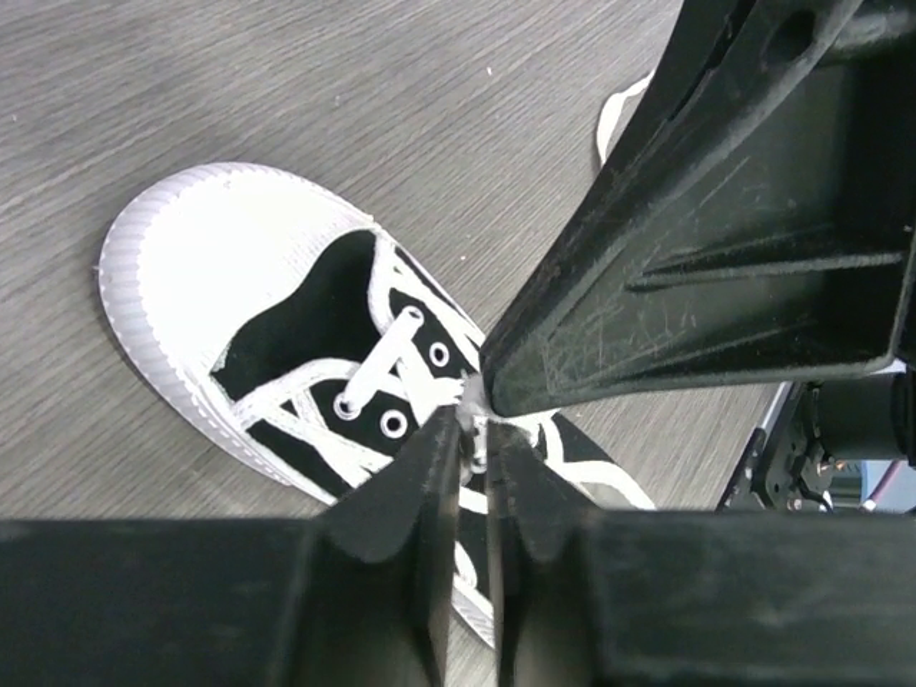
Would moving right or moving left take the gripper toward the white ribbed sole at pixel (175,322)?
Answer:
left
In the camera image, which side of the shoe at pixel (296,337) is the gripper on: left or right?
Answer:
right
